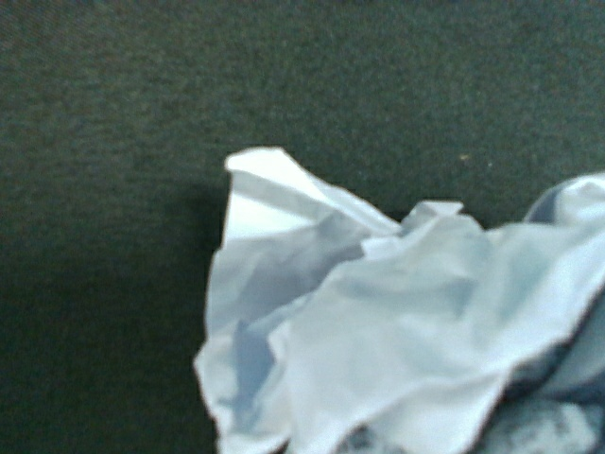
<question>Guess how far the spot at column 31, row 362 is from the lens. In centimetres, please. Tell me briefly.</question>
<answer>Around 10.2cm.</answer>
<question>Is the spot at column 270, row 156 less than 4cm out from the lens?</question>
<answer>nope</answer>
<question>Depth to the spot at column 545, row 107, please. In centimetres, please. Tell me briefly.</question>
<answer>10.1cm from the camera.</answer>
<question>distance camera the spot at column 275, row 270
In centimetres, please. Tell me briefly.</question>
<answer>Close to 8.5cm.</answer>
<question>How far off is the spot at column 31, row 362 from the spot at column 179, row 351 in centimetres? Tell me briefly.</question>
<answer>roughly 2.6cm</answer>
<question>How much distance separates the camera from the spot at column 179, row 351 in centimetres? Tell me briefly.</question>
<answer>The camera is 10.2cm from the spot at column 179, row 351.</answer>
